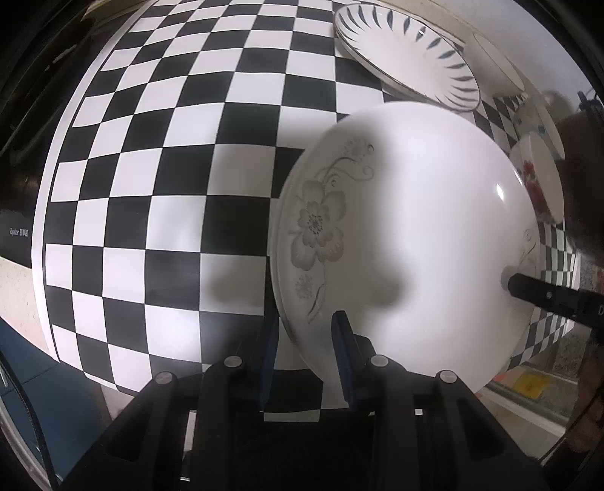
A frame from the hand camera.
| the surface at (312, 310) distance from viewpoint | 12.3 cm. |
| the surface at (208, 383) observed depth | 6.2 cm. |
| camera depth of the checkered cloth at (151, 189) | 13.4 cm. |
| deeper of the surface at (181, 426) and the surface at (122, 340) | The surface at (122, 340). |
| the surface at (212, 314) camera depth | 13.9 cm. |
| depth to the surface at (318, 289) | 12.8 cm. |
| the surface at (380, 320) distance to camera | 14.2 cm. |
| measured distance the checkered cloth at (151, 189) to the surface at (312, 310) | 13.6 cm. |
